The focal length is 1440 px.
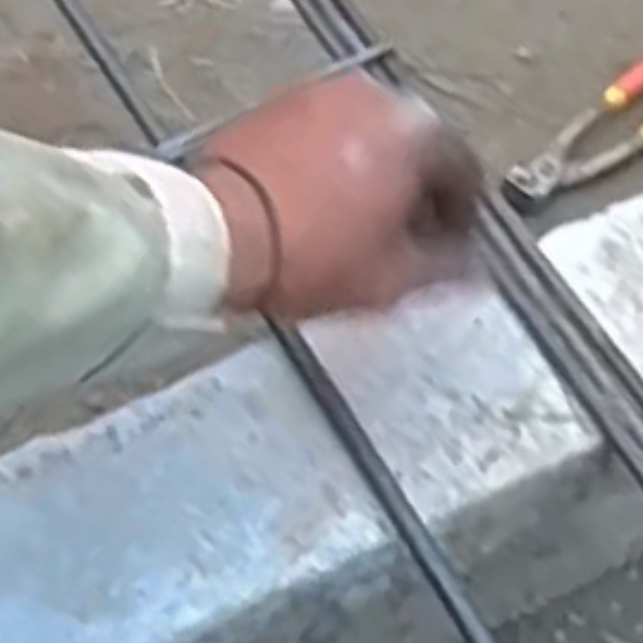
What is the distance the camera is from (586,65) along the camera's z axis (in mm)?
979

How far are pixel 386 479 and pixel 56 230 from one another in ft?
0.721

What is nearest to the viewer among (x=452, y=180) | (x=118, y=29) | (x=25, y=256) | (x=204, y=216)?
(x=25, y=256)

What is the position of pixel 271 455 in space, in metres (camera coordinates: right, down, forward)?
(-0.021, 0.054, 0.593)

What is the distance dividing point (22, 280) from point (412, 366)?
0.788ft

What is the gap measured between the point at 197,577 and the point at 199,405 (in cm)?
7.4

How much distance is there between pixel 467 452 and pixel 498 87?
417mm

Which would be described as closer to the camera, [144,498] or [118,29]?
[144,498]

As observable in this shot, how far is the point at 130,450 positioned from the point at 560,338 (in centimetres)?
18.9

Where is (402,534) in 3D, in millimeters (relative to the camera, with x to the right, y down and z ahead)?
(32, 84, 587)

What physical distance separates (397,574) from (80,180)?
25.6cm

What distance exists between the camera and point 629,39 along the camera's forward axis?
99.4 cm

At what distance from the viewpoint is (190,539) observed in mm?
571

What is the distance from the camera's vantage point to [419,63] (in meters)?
0.970

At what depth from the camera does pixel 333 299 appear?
509 millimetres

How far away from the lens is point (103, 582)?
1.840 feet

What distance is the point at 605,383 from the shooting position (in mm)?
618

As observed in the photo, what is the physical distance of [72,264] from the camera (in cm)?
43.2

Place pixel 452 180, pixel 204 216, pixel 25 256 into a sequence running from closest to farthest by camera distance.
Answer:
pixel 25 256 < pixel 204 216 < pixel 452 180

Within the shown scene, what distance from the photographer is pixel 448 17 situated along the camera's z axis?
987 mm

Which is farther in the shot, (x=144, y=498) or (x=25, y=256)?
(x=144, y=498)

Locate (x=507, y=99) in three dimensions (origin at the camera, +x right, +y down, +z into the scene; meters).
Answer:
(0.124, -0.148, 0.960)

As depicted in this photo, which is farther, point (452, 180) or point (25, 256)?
point (452, 180)
